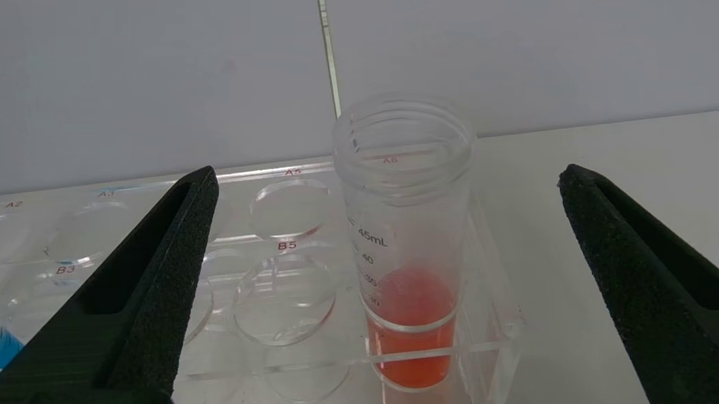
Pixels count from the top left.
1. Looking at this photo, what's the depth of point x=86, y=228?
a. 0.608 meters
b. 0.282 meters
b
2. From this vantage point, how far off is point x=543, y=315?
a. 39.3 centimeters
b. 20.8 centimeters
b
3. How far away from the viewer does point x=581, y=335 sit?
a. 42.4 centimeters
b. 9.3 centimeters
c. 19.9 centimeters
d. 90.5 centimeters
c
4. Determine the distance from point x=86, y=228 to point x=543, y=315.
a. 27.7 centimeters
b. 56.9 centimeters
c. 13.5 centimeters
a
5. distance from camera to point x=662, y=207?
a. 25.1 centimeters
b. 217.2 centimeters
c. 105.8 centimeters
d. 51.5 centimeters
a
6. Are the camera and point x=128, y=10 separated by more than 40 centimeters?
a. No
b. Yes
a
